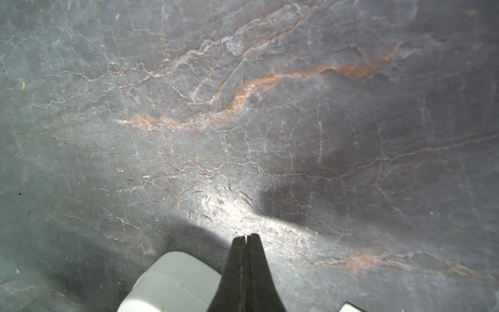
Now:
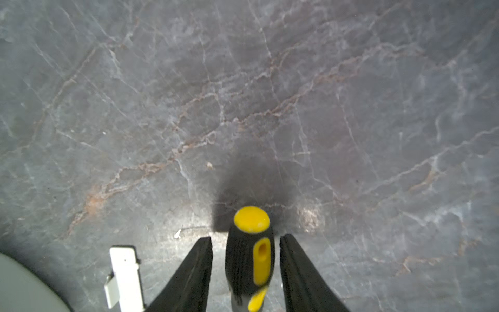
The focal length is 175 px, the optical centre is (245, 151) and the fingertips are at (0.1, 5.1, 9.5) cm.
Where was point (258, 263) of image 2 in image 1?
out of view
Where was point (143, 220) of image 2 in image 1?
[403, 303]
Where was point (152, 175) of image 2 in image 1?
[454, 276]
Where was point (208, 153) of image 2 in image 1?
out of view
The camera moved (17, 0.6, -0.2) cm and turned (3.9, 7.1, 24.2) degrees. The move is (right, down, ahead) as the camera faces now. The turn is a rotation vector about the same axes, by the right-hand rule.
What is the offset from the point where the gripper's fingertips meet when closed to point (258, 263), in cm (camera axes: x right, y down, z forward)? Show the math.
Match in image 1: out of view, so can't triangulate
Depth by eye ≈ 8.2 cm
Right of the camera ≈ 0.6 cm
Down from the camera ≈ 4.9 cm
From the fingertips = (right, down, depth) - fingertips = (0.6, 4.9, 8.2) - (0.1, 5.1, 9.5) = (0.5, -0.2, -1.3) cm
Would closing now pinch that exact spot? yes
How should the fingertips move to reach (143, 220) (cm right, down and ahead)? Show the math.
Match in image 1: (403, 303)
Lens distortion: small
Without the rotation = (403, 303) rotated by (-3.9, -7.1, -24.2) degrees = (419, 235)
Disparity in x = 419 - 143 = 276 px
Pixels from centre = 419 - 245 = 174 px
Depth = (focal length × move right - pixels from centre × move ahead) / disparity = (175 × 17 - 174 × (-0.2)) / 276 = (2975 - (-34.8)) / 276 = 3009.8 / 276 = 10.9 cm
Right of the camera ≈ -6.4 cm
Down from the camera ≈ 4.0 cm
From the fingertips = (right, down, depth) - fingertips = (-6.4, 4.0, 10.9) - (0.1, 5.1, 9.5) = (-6.5, -1.1, 1.4) cm
Would closing now pinch that exact spot? no
